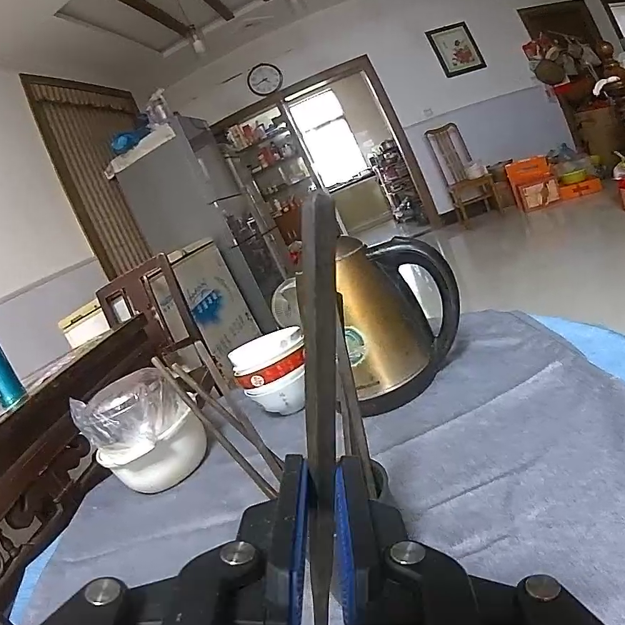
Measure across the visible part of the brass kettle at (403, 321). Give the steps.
Real size: about 19.2 cm
Endpoints: (389, 240), (416, 396)
Size in pixels = sqrt((416 - 389)^2 + (396 - 240)^2) = 158 px
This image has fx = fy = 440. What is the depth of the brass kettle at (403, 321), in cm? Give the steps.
Depth = focal length * real size / size in pixels = 440 * 19.2 / 158 = 53.5 cm
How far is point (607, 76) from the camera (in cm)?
189.7
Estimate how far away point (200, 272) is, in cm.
228.8
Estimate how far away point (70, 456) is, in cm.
68.5
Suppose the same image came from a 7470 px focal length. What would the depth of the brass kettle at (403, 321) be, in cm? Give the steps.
Depth = focal length * real size / size in pixels = 7470 * 19.2 / 158 = 907.7 cm
